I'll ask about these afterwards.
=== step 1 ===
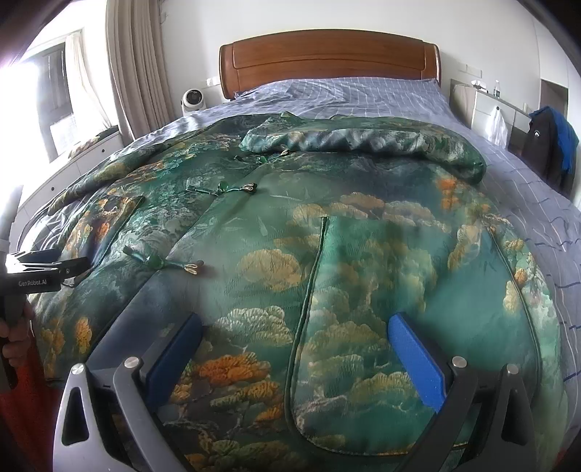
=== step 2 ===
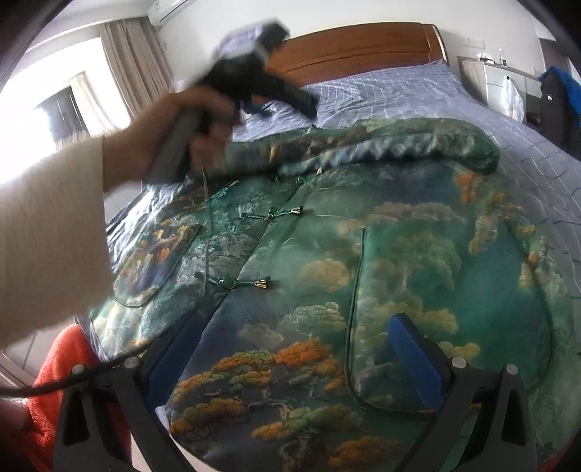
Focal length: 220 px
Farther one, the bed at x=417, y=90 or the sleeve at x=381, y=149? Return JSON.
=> {"result": "bed"}
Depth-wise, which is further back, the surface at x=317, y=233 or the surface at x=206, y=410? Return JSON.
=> {"result": "surface at x=317, y=233"}
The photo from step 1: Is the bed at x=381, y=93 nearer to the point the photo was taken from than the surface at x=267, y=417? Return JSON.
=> {"result": false}
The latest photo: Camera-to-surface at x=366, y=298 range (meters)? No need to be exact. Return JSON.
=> {"result_m": 0.13}
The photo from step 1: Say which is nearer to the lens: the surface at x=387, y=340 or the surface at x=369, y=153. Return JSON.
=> {"result": "surface at x=387, y=340"}
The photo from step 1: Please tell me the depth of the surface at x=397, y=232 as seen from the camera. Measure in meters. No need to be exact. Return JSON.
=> {"result_m": 0.12}
